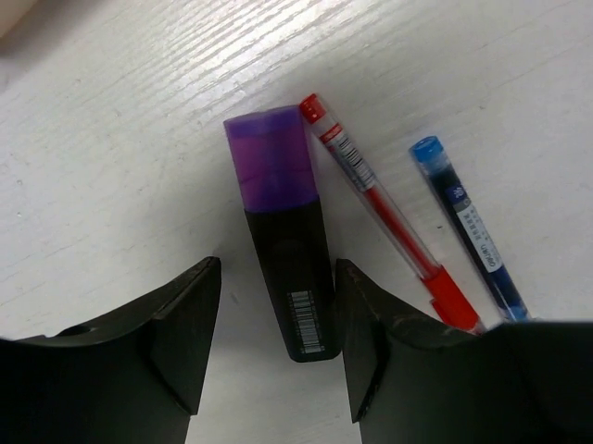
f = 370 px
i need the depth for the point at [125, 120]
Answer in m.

0.131 m

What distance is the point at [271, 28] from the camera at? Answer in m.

0.118 m

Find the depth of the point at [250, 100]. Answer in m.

0.127 m

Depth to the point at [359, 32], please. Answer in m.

0.117 m

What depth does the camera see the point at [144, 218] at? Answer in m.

0.145 m

